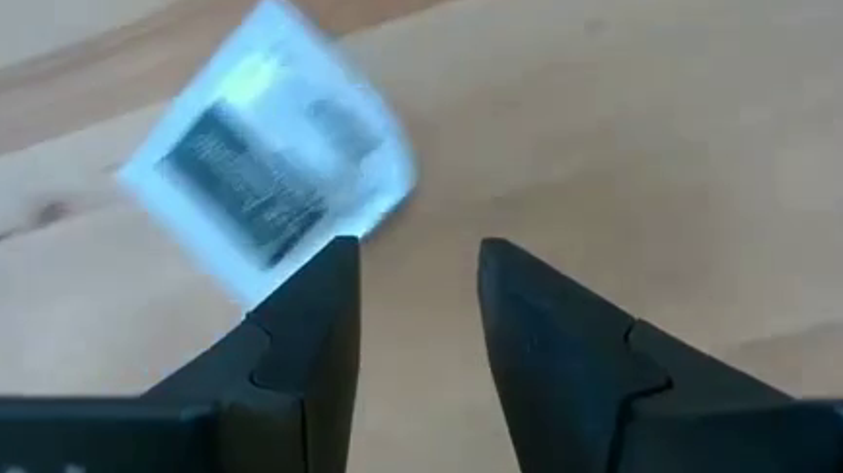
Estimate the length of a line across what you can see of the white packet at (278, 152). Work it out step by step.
Real size ≈ 5.5 cm
Opposite edges: (185, 246), (357, 74)
Size in pixels = √((357 - 185)² + (246 - 74)²) = 243 px
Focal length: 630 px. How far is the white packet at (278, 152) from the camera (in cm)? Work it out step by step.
Distance from the camera = focal length × real size / size in pixels = 630 × 5.5 / 243 = 14.3 cm
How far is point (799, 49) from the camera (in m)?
0.116
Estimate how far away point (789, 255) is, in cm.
12.0
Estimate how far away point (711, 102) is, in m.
0.120
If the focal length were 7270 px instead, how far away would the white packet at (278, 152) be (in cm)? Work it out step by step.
Distance from the camera = focal length × real size / size in pixels = 7270 × 5.5 / 243 = 164.5 cm
